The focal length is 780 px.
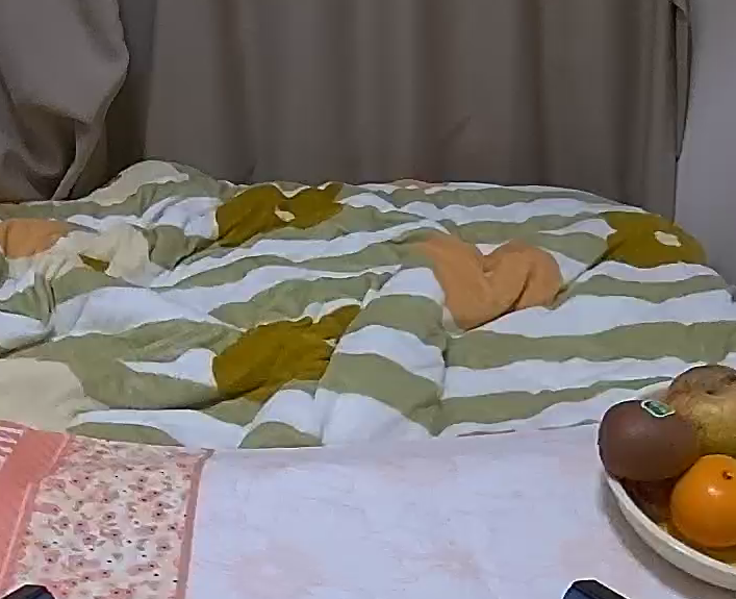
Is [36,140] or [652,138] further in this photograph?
[652,138]

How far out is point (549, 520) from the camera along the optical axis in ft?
1.508

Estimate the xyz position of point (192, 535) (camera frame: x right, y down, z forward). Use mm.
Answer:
(-105, 141, 443)

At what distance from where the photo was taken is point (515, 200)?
1423mm

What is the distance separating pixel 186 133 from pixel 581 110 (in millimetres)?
826

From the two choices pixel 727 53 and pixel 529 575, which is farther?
pixel 727 53

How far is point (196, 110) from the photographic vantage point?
1.500 meters

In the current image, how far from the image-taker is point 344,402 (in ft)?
2.608

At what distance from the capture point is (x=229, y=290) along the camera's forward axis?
1.101m

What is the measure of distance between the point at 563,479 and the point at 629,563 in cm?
8.0

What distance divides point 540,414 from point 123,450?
47.1cm

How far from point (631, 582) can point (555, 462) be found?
0.373 feet

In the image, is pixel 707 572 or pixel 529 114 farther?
pixel 529 114

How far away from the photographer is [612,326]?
3.363 feet

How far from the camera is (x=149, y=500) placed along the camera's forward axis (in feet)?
1.543

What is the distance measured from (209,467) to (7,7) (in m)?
1.113

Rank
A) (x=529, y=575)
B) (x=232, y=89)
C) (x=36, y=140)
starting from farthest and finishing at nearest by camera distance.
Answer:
1. (x=232, y=89)
2. (x=36, y=140)
3. (x=529, y=575)

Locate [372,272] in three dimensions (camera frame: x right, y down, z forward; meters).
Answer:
(0.006, -0.039, 1.111)

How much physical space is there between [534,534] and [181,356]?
23.07 inches

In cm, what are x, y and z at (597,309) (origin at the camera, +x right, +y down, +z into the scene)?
(32.0, 0.9, 106.1)

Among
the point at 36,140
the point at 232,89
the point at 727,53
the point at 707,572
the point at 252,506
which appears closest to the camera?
the point at 707,572

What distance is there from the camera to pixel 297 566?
42.5 centimetres

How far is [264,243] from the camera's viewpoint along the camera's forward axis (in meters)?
1.240
